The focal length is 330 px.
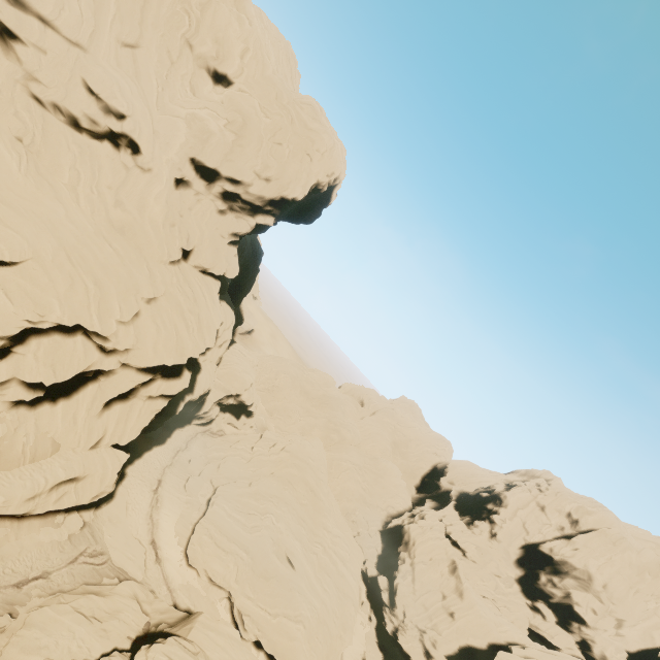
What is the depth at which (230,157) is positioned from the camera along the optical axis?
101 feet

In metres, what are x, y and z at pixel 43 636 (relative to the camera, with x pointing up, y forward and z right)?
(-15.88, 17.08, -14.81)

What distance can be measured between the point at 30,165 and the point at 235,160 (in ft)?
49.7

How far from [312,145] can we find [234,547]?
44116mm

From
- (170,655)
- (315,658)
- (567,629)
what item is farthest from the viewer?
(567,629)

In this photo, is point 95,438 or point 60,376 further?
point 95,438

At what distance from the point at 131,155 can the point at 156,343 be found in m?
15.8

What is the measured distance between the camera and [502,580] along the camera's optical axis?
2164 inches

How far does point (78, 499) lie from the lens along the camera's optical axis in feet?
86.3

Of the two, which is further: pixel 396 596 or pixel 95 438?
pixel 396 596

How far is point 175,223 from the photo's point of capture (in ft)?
100

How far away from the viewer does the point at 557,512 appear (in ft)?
170

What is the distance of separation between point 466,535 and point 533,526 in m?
10.6

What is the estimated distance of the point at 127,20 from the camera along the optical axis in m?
26.6

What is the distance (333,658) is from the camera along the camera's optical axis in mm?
38531

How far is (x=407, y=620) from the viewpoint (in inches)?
1983

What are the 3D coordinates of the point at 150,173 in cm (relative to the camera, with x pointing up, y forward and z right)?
(1338, 2827, -1541)

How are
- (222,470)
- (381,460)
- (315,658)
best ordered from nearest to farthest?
(315,658) < (222,470) < (381,460)

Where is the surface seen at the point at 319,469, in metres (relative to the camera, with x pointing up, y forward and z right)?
(-20.97, 49.53, -1.63)

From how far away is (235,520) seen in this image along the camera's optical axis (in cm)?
3800

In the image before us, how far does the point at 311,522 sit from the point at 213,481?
14.1 m

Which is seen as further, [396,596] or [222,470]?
[396,596]

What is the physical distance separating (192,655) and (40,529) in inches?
629
